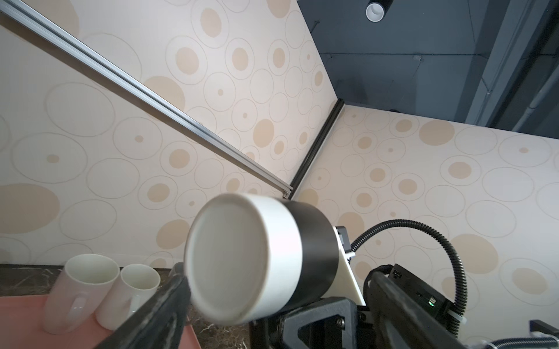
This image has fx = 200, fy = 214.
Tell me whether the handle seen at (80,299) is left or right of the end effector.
left
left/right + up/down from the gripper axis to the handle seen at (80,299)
31.2 centimeters to the left and 22.1 centimeters down
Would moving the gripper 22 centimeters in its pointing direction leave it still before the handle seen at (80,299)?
no
